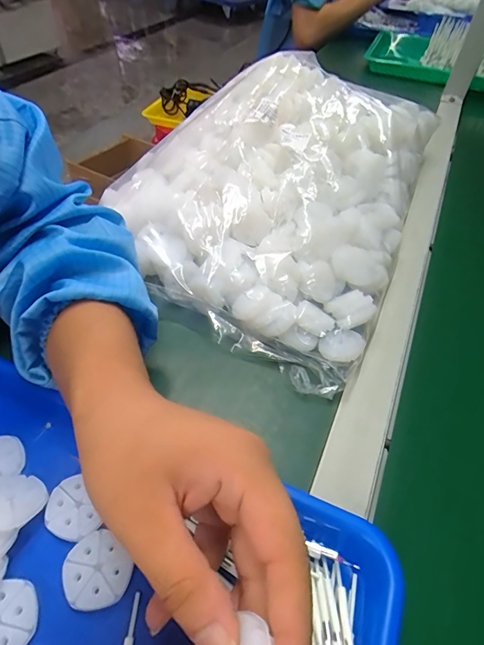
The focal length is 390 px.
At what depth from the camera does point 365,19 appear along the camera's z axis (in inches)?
33.10

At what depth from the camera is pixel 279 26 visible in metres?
0.860

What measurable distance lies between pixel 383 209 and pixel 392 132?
4.43 inches

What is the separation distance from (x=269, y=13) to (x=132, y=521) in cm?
103.9

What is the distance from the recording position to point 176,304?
1.194 feet

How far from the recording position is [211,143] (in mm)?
415

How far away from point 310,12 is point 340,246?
2.246 feet

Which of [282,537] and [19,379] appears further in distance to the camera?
[19,379]

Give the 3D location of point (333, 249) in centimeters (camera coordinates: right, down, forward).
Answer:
(8.8, -7.0, 37.0)

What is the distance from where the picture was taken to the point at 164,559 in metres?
0.150

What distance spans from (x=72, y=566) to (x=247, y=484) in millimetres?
138

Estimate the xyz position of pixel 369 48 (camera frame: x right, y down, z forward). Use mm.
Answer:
(263, -566, 795)

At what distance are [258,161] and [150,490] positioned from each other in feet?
1.207

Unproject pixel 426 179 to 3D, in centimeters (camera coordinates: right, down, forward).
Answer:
(29.6, -23.0, 61.9)

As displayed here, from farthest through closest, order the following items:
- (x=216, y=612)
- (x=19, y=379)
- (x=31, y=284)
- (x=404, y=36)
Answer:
(x=404, y=36)
(x=19, y=379)
(x=31, y=284)
(x=216, y=612)

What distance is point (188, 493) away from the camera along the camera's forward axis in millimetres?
166

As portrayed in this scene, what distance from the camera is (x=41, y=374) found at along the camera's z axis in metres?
0.265

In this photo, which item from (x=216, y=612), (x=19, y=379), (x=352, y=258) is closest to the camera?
(x=216, y=612)

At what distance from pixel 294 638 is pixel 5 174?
30.4cm

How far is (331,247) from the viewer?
0.369m

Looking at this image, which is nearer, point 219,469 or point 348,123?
point 219,469

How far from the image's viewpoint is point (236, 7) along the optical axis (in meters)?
2.272

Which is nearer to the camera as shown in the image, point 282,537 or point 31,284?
point 282,537
